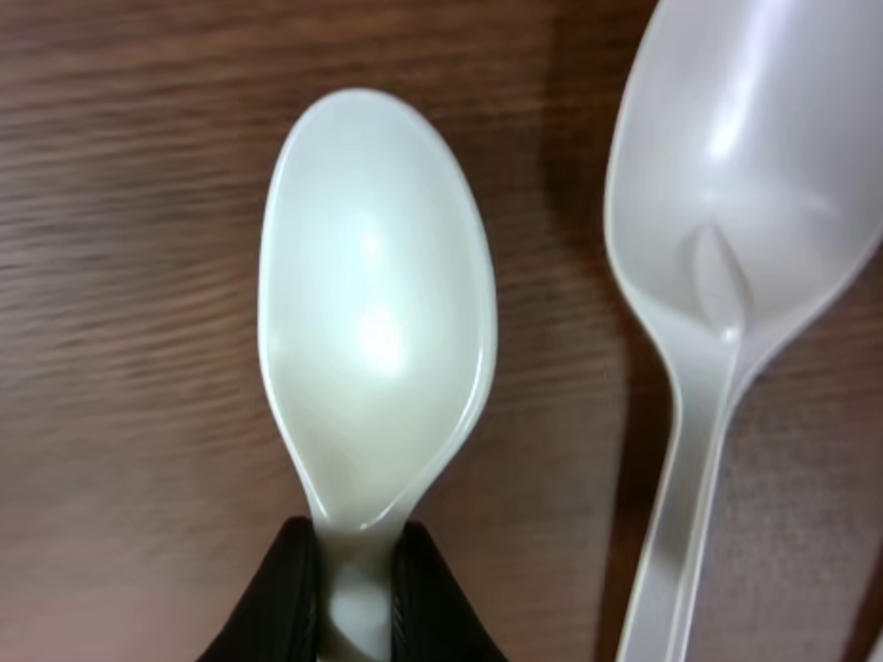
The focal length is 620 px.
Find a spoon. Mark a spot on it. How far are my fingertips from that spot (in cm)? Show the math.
Where the fingertips would meet: pixel (353, 549), depth ~ 9.5 cm
Spoon: pixel (374, 260), depth ~ 8.8 cm
Ahead = object depth - fingertip depth = 8.8 - 9.5 = -0.7 cm
Right of the fingertips ~ 0.3 cm
Down from the fingertips ~ -4.4 cm
Straight-line distance = sqrt(ahead**2 + right**2 + down**2) = sqrt((-0.7)**2 + 0.3**2 + (-4.4)**2) = 4.5 cm
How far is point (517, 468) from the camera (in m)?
0.100
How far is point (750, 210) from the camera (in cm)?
8.2
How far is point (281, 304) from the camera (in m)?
0.091
